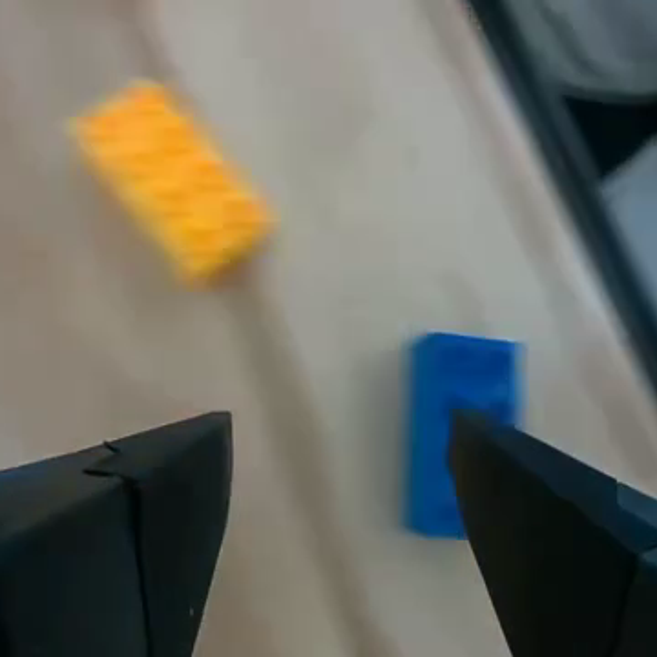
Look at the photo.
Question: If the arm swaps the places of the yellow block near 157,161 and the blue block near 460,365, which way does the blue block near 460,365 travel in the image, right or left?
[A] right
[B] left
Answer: [B]

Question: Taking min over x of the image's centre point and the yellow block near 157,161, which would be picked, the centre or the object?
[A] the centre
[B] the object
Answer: [B]

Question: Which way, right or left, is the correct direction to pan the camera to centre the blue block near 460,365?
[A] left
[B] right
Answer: [B]

